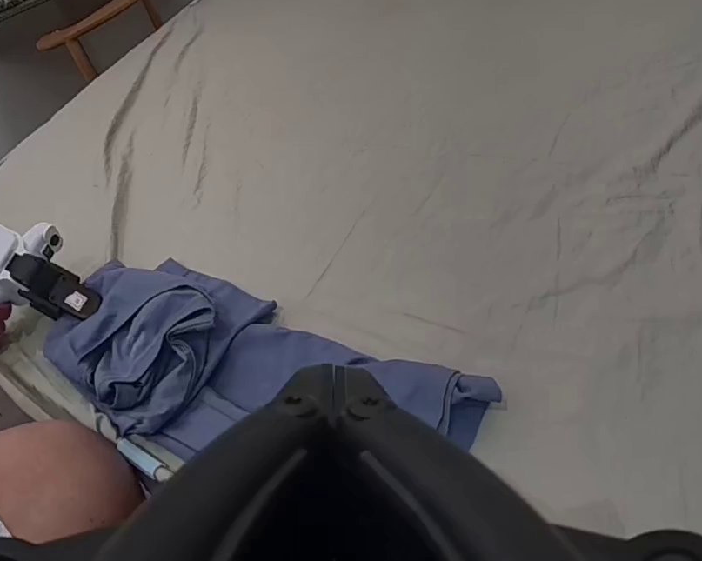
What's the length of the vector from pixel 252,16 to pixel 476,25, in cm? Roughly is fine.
61 cm
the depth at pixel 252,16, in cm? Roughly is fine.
107 cm
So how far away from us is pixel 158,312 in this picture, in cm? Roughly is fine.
43 cm
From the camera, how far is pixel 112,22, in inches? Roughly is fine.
61 in
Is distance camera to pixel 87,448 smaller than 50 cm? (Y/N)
Y
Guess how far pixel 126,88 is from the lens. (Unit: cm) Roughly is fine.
100 cm
